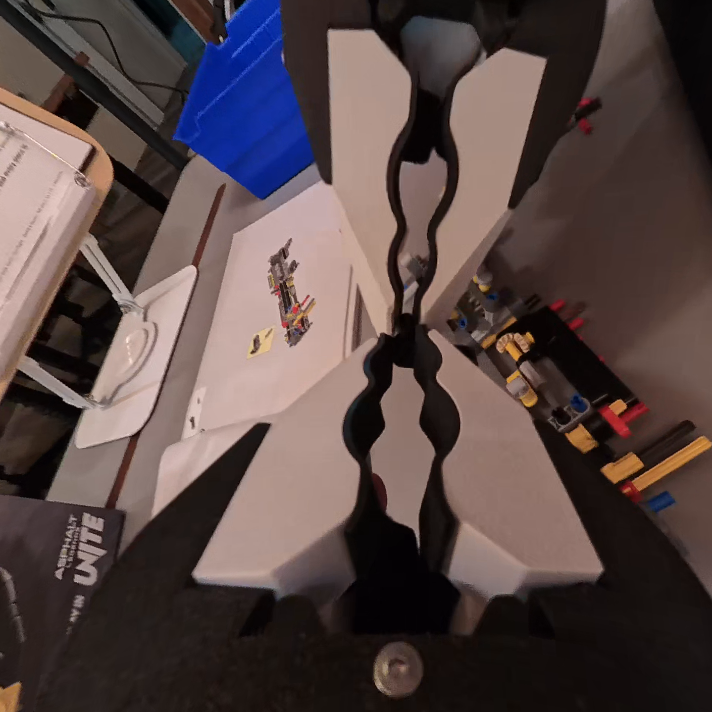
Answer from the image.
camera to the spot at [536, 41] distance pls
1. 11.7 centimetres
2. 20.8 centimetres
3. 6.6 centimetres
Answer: 1
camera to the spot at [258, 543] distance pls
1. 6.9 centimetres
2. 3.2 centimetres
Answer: 1
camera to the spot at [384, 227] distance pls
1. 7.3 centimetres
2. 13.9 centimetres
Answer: 2
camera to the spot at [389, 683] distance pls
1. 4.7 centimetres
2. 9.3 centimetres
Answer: 1
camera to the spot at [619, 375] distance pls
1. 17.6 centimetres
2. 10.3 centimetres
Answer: 1
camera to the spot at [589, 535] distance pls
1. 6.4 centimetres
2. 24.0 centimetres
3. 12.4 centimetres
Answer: 1
